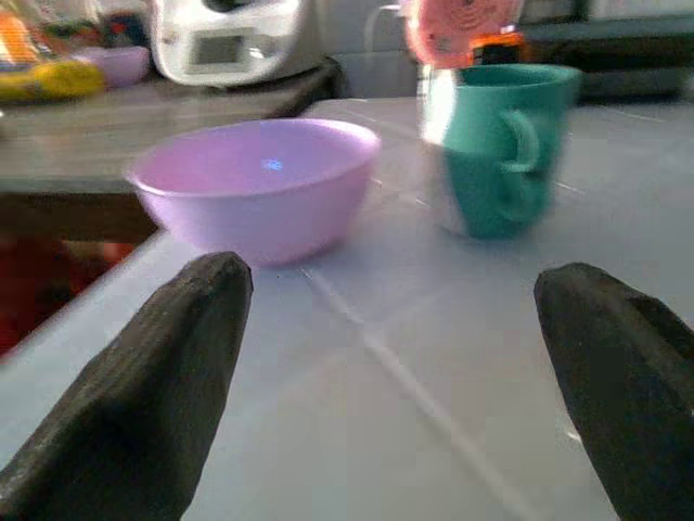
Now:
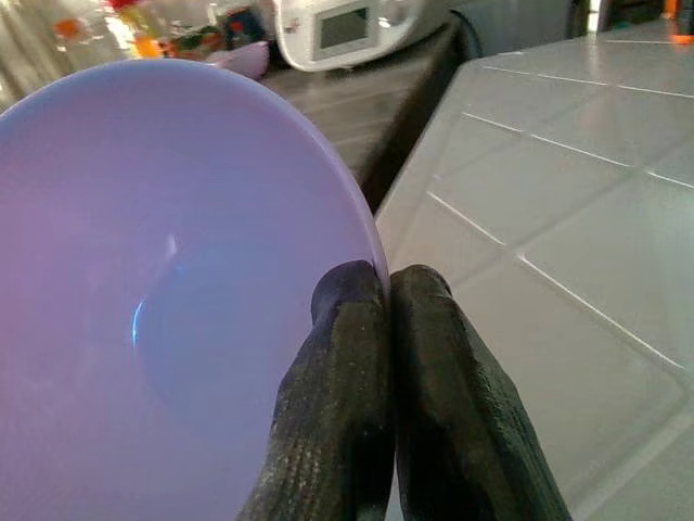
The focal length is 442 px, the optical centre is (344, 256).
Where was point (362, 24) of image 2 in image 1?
[235, 50]
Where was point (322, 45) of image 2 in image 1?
[196, 61]
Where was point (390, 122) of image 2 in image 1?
hidden
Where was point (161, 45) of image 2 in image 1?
[28, 28]
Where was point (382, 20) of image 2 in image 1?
[254, 49]
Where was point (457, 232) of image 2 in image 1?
hidden
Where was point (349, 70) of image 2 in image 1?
[222, 89]
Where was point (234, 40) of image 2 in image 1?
[114, 40]
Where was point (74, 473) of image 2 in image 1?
out of view
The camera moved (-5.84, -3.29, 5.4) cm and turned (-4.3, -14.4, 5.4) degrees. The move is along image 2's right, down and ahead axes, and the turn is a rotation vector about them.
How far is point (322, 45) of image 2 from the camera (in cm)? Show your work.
Same point in image 1: (196, 61)
Lens distortion: small
Without the rotation = (196, 61) rotated by (4.3, 14.4, -5.4) degrees = (291, 42)
Parallax in x = 291 - 322 = -31 px
Pixels from centre = 291 - 344 = -53 px
Depth = (focal length * move right - pixels from centre * move ahead) / parallax = (442 * (-5.84) - (-53) * 5.4) / (-31) = (-2581.28 - (-286.2)) / (-31) = -2295.08 / (-31) = 74.0 cm
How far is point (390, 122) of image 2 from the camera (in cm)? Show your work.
Same point in image 1: hidden, so can't triangulate
Estimated depth: about 49.5 cm
